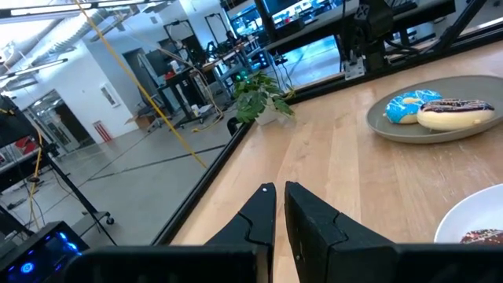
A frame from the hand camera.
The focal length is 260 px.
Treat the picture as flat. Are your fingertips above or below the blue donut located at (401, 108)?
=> Below
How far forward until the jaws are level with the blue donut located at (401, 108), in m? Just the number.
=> 0.307
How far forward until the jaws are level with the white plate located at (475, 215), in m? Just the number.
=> 0.099
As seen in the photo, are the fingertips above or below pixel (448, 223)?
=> Above
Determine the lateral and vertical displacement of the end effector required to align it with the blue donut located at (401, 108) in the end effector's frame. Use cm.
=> right: 22.7 / down: 3.1
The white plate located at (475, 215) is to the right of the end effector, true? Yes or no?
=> Yes
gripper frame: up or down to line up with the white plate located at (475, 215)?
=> down
